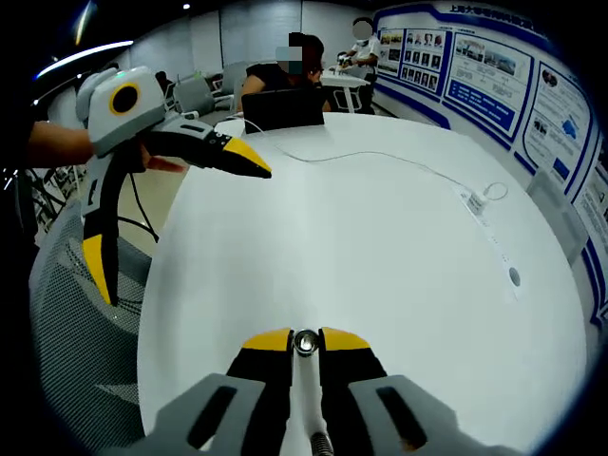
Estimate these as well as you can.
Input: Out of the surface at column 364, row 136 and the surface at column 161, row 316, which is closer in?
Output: the surface at column 161, row 316
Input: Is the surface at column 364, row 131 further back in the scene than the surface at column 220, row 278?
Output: yes
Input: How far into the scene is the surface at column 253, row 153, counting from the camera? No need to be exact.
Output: 6 inches
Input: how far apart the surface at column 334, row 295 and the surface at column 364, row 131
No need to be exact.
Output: 19 inches
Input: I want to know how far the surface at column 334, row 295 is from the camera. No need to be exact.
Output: 8 inches
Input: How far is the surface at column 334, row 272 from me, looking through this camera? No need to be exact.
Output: 9 inches
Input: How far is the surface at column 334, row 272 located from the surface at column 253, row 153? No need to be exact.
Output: 6 inches
